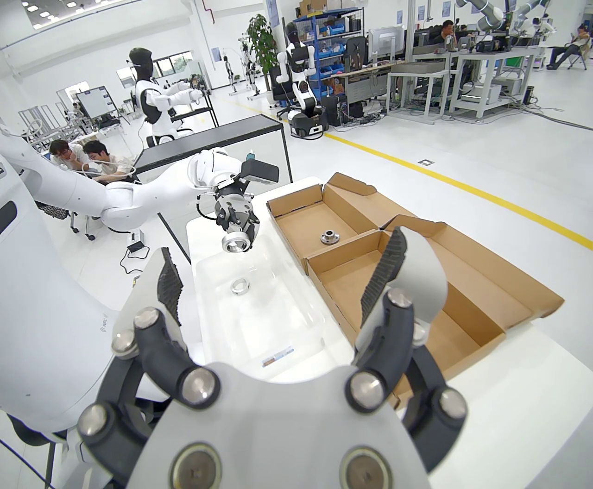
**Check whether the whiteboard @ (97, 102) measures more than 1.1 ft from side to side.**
Yes.

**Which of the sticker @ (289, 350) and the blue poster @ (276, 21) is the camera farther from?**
The blue poster.

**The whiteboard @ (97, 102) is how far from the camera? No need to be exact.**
Approximately 13 ft.

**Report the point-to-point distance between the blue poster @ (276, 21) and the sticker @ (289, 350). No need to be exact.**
Approximately 20 ft.

